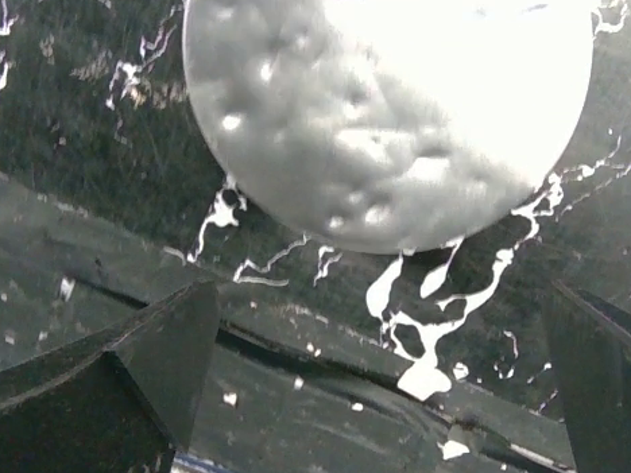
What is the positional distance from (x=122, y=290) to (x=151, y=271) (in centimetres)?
1.6

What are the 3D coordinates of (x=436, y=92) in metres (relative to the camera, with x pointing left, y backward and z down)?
(-0.025, -0.116, -0.029)

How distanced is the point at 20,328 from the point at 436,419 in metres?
0.172

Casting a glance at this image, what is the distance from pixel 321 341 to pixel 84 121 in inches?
4.67

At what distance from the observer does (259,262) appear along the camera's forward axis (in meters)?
0.217

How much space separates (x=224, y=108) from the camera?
0.405 feet

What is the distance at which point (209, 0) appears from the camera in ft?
0.374

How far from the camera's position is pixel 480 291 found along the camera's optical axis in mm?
211

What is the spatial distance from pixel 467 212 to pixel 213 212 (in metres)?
0.108

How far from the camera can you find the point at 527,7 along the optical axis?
0.106 meters

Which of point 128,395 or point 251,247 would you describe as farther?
point 251,247

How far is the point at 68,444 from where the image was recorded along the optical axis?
3.37 inches

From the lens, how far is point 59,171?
0.690 ft

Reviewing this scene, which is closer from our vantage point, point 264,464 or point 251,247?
point 251,247

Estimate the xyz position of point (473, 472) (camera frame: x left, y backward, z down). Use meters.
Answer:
(-0.071, -0.255, 0.105)

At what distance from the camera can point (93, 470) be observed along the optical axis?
9.3cm

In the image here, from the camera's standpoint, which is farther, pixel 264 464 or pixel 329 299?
pixel 264 464

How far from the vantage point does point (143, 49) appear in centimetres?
18.8

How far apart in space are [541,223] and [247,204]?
0.103m

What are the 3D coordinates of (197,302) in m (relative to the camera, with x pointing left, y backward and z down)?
(0.027, -0.141, 0.015)

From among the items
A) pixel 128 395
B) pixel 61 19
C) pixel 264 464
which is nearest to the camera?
pixel 128 395

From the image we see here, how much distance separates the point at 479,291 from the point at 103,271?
5.61 inches

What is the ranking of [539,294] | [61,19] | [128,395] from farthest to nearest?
[539,294] → [61,19] → [128,395]
